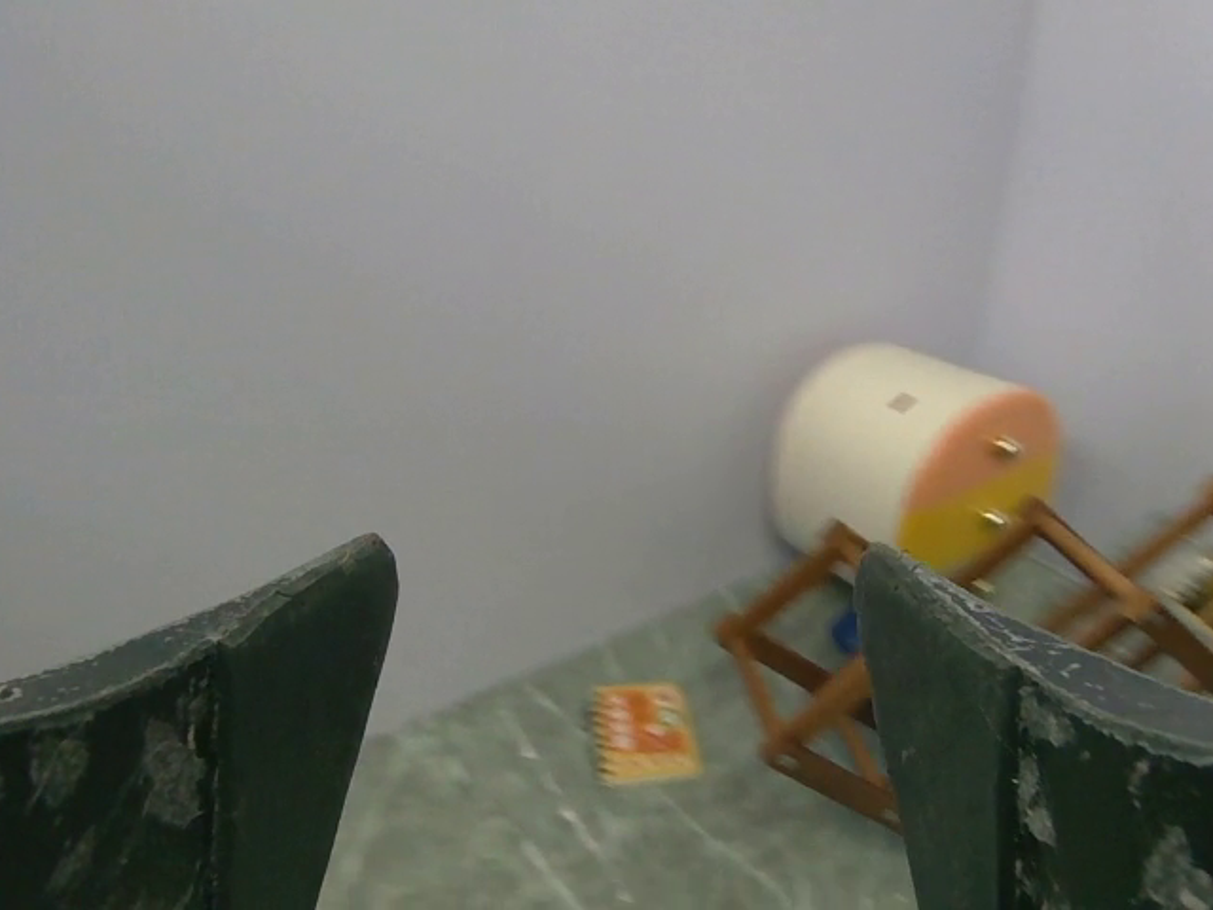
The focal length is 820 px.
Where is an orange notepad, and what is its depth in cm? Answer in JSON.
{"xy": [637, 711], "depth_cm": 72.1}
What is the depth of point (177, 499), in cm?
55.9
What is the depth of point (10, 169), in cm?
44.9
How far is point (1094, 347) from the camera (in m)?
0.856
